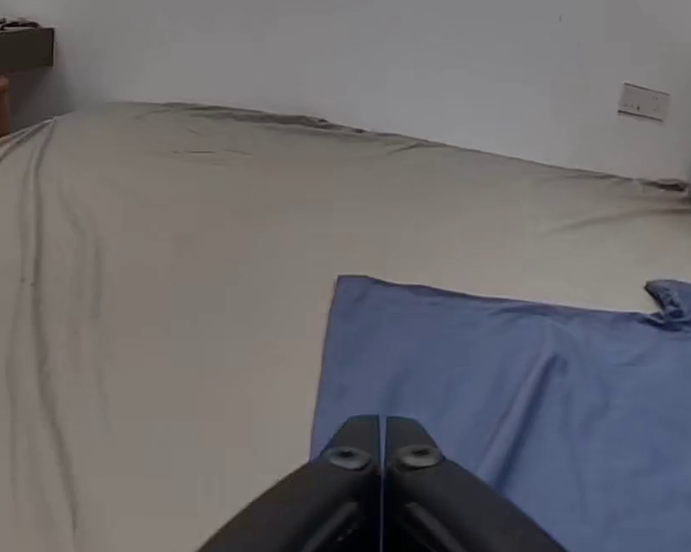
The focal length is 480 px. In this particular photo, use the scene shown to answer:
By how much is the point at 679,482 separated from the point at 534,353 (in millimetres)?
217

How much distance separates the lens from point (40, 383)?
14.89 inches

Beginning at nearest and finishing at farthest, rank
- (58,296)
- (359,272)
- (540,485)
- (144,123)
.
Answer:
(540,485), (58,296), (359,272), (144,123)

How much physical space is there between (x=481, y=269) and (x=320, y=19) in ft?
3.181

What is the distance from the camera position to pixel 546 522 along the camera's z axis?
323 mm

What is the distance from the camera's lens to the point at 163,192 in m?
0.806

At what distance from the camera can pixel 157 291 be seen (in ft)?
1.777

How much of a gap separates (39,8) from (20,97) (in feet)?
1.147

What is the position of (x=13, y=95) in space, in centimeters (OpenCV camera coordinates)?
(-129.4, -63.7, 148.8)

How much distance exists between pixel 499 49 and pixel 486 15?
10.7cm

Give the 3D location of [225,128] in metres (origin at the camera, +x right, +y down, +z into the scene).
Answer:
(-0.337, -0.400, 1.262)

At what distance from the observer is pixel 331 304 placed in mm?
568

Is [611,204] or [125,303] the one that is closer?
[125,303]

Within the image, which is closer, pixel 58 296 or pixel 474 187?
pixel 58 296

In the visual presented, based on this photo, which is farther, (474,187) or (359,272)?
(474,187)

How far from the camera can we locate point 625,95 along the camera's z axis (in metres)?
1.242

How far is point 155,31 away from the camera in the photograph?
1.331 meters

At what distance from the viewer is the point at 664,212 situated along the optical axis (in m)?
1.079

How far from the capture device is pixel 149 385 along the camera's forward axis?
0.410m

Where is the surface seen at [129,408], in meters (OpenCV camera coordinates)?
(-0.183, 0.117, 0.381)

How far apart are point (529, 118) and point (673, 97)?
0.502 m

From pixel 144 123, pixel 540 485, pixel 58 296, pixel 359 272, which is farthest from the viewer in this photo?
pixel 144 123

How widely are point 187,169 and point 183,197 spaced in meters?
0.153
